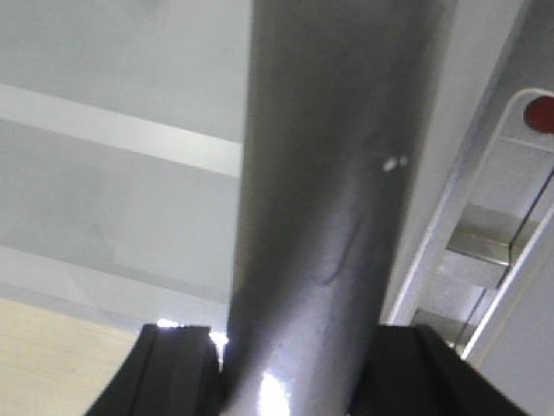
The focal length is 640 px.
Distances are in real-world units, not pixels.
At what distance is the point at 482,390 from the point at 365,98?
46 millimetres

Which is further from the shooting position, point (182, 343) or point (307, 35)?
point (182, 343)

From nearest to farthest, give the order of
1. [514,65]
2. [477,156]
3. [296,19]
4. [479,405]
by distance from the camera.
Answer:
[296,19], [479,405], [514,65], [477,156]

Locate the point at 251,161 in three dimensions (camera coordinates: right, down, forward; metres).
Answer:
(-0.003, -0.006, 0.077)

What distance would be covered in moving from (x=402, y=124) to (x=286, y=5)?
0.057 feet

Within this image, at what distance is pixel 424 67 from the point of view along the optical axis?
6.4 centimetres

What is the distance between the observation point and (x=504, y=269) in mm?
188

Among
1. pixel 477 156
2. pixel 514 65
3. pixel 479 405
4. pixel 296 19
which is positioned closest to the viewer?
pixel 296 19

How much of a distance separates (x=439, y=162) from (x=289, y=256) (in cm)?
10.3

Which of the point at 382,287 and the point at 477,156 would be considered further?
the point at 477,156

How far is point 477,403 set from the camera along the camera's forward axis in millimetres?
83

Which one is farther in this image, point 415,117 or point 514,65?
point 514,65

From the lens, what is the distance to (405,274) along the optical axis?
201mm

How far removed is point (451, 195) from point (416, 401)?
10.0 cm

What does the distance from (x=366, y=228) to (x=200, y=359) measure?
0.04 meters

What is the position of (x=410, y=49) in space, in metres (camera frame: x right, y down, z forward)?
(0.013, -0.016, 0.062)

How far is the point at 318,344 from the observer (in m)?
0.09

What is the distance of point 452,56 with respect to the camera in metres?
0.14

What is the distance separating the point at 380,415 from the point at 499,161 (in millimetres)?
102

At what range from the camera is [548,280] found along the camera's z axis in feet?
0.61

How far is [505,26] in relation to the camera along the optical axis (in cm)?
13.9

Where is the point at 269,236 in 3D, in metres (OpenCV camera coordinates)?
(-0.001, 0.004, 0.082)

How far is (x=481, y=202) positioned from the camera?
18.0 centimetres
